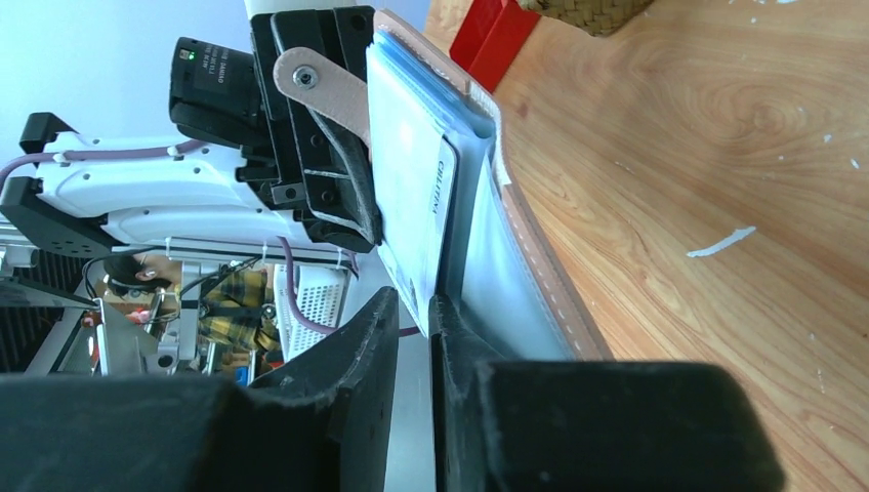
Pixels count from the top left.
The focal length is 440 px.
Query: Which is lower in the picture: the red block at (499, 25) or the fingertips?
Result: the fingertips
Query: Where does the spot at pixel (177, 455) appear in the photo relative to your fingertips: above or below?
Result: below
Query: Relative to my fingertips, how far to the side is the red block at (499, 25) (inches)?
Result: 2.4 in to the right
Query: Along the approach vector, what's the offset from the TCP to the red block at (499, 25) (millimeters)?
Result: 287 mm
